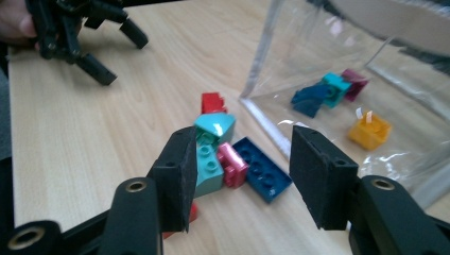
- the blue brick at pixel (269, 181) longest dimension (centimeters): 6.3
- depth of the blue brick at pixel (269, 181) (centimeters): 21.1
